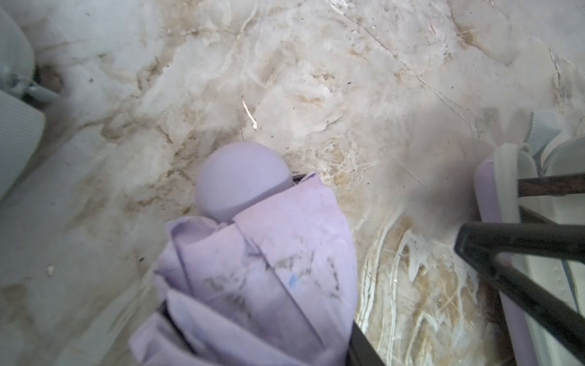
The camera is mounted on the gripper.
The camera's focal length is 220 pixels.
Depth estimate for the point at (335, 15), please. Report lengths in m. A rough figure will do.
0.16 meters.
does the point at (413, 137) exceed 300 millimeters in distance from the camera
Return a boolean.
False
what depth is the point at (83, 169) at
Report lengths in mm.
91 millimeters.
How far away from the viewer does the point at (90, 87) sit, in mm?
97 millimeters.
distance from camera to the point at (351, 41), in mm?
157 millimeters.
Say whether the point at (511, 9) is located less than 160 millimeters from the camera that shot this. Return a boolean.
False
